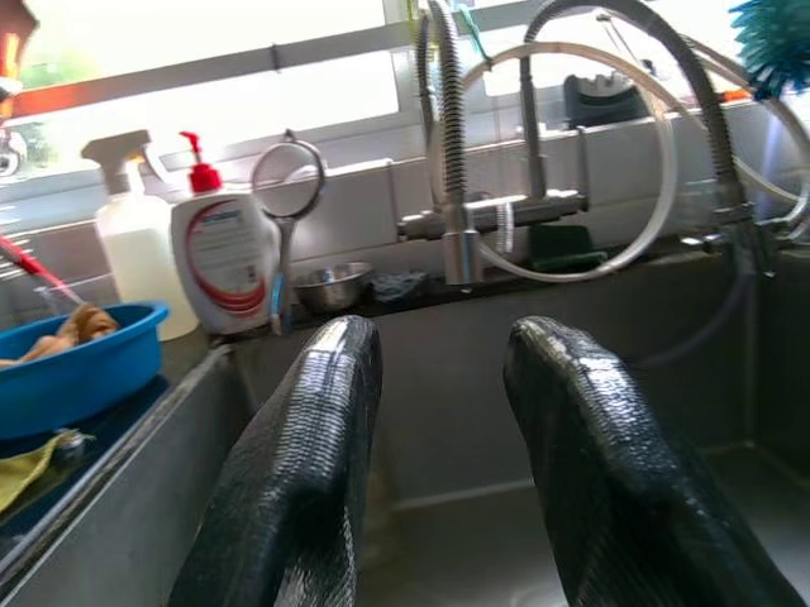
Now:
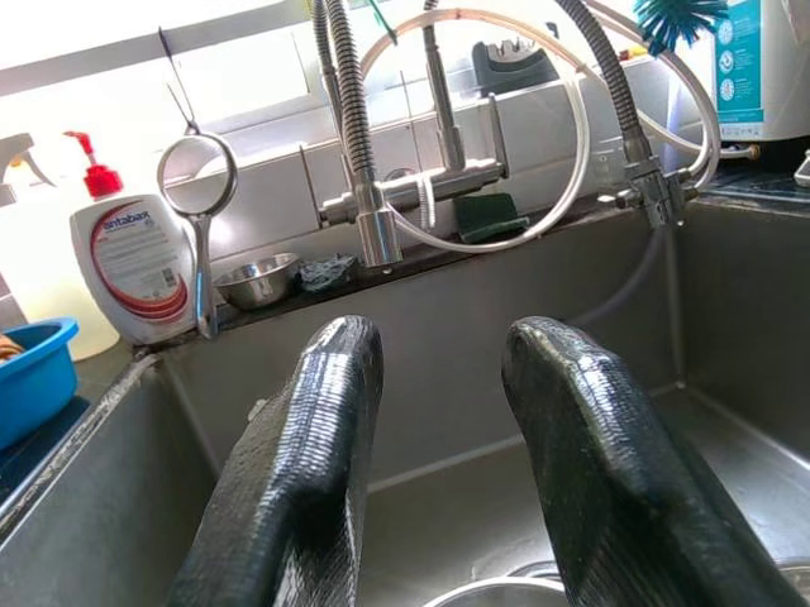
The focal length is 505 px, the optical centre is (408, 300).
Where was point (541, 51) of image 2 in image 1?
[634, 88]
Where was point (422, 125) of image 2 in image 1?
[505, 152]
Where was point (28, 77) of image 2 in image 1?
[153, 81]
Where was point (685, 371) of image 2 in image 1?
[756, 429]
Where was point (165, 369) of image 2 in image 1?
[236, 360]
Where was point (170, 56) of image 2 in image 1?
[277, 69]
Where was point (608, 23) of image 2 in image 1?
[712, 66]
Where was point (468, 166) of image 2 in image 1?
[550, 195]
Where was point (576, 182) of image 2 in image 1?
[658, 222]
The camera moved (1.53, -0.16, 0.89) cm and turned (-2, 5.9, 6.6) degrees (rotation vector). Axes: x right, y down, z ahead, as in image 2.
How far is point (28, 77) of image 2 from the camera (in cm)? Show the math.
Match in image 1: (153, 81)
Lens distortion: small
Without the rotation = (153, 81) rotated by (2, -5.9, -6.6) degrees = (52, 81)
Shift in x = 52 - 28 = 24 px
Pixels from centre = 52 - 408 = -356 px
Depth = (focal length · move right - pixels from centre · move ahead) / shift = (505 · 1.53 - (-356) · 0.89) / 24 = (772.65 - (-316.84)) / 24 = 1089.49 / 24 = 45.4 cm
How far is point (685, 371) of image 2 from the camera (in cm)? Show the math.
Match in image 1: (756, 429)
Lens distortion: small
Without the rotation = (756, 429) rotated by (2, -5.9, -6.6) degrees = (693, 368)
Shift in x = 693 - 685 = 8 px, too small to triangulate
Estimated depth ≈ 54.8 cm
